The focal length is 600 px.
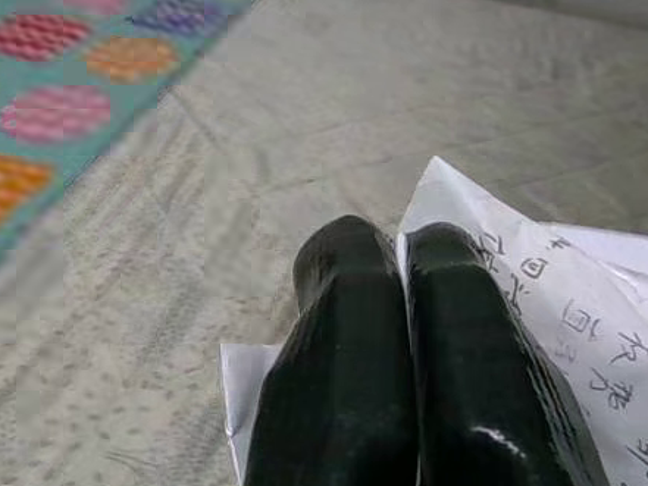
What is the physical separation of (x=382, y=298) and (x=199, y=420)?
39.3 cm

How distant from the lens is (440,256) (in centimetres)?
8.0

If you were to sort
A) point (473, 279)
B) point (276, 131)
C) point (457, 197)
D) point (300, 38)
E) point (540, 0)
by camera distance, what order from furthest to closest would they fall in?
point (540, 0) → point (300, 38) → point (276, 131) → point (457, 197) → point (473, 279)

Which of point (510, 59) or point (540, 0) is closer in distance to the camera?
point (510, 59)

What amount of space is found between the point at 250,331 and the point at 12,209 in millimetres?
275

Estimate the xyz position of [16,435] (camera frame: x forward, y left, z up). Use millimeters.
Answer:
(419, 208, -130)

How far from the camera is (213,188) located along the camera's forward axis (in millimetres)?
633

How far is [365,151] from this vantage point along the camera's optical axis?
709 mm

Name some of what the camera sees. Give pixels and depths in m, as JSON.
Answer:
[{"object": "crumpled white paper", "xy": [639, 357], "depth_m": 0.082}]

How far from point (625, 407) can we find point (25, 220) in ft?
1.942

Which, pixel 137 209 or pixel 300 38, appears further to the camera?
pixel 300 38

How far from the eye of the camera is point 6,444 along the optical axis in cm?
41.4

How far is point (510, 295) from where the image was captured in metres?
0.092

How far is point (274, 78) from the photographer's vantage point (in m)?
0.822

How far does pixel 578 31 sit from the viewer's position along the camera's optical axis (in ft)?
3.439

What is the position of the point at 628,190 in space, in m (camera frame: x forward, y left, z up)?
(0.705, -0.363, 0.062)

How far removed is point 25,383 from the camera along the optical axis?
44.8 centimetres

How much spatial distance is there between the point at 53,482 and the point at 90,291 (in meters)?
0.166
